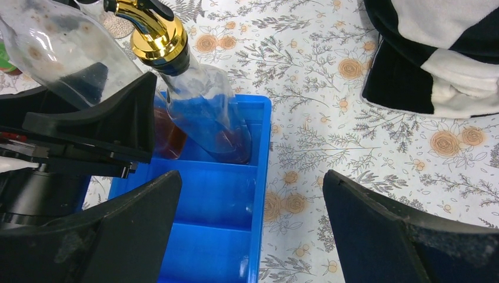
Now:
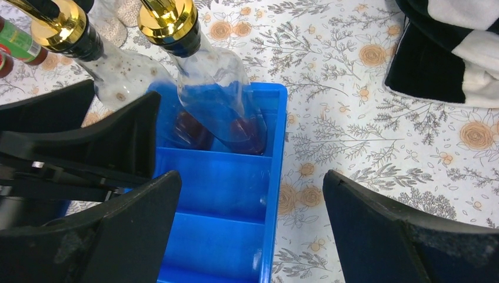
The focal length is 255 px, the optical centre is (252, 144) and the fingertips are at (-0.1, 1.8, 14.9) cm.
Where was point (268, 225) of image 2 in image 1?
[254, 231]
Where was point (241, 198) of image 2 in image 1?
[227, 206]
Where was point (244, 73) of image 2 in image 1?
[229, 86]
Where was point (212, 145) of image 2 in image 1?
[199, 156]
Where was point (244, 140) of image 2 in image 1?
[230, 151]
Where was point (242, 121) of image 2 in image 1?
[228, 133]
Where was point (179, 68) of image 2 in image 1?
[169, 85]
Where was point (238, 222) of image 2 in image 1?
[224, 230]
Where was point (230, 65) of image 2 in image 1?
[216, 80]
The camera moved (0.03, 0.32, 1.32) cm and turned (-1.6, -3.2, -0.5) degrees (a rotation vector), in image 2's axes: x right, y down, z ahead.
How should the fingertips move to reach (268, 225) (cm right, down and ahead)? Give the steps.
Same point in image 1: (254, 231)
Lens distortion: small
With the camera's turn undone = (254, 231) rotated by (1.6, 3.2, 0.5) degrees = (267, 223)
Parallax in y = 223 - 225 = -2 px, too small to triangulate
Depth ≈ 28.1 cm
Right of the camera = (x - centre x) * depth / focal length = (268 - 252) * 28.1 / 255 = 1.8 cm
Down from the camera = (y - centre y) * depth / focal length = (225 - 144) * 28.1 / 255 = 8.9 cm
Offset = (right, down, depth) - fingertips = (1.8, 8.9, 28.1) - (-0.1, 1.8, 14.9) = (1.9, 7.1, 13.2) cm
Would the fingertips close on that exact spot? no
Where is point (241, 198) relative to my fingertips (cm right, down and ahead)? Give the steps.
Same point in image 1: (227, 206)
Lens distortion: small
With the camera's turn undone = (227, 206) rotated by (1.6, 3.2, 0.5) degrees = (241, 198)
Parallax in x = 241 - 241 = 0 px, too small to triangulate
Depth ≈ 37.3 cm
Right of the camera = (x - centre x) * depth / focal length = (241 - 252) * 37.3 / 255 = -1.6 cm
Down from the camera = (y - centre y) * depth / focal length = (198 - 144) * 37.3 / 255 = 7.9 cm
Offset = (right, down, depth) - fingertips = (-1.6, 7.9, 37.3) - (-0.1, 1.8, 14.9) = (-1.5, 6.1, 22.4) cm
Would the fingertips close on that exact spot? no
